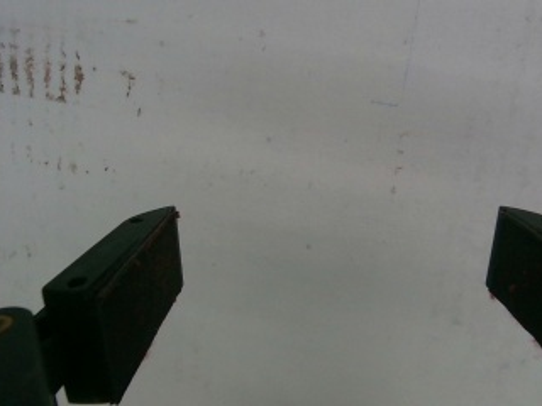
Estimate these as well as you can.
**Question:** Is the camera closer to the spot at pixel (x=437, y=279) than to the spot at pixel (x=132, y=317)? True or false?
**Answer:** False

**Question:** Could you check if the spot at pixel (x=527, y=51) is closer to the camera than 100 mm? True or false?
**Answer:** False

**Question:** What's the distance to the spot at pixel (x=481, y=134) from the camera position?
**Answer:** Approximately 207 mm

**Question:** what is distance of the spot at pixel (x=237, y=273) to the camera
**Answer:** Approximately 251 mm

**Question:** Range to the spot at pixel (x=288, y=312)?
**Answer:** Approximately 249 mm

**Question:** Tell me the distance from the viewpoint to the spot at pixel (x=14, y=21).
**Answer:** Approximately 256 mm

